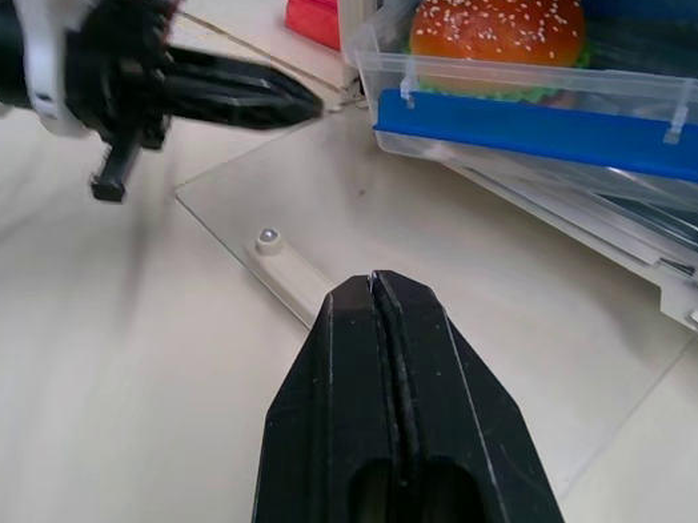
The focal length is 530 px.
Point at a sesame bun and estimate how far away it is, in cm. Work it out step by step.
Location: (501, 9)
Endpoints: (419, 3), (583, 14)
Apparent size = sqrt((583 - 419)**2 + (14 - 3)**2) = 164 px
Real size ~ 8.3 cm
Depth = focal length * real size / apparent size = 530 * 8.3 / 164 = 26.8 cm
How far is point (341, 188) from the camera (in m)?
0.331
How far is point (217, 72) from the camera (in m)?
0.235
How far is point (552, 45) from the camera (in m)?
0.252
